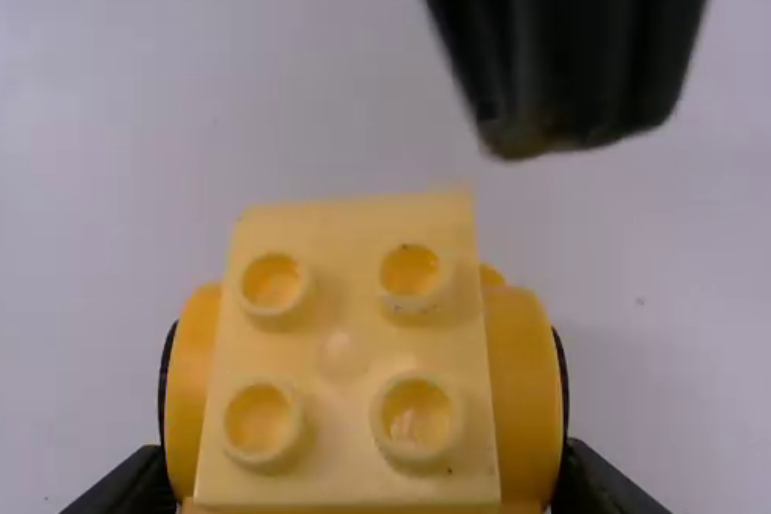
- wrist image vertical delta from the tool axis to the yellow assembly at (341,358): up: 3 cm
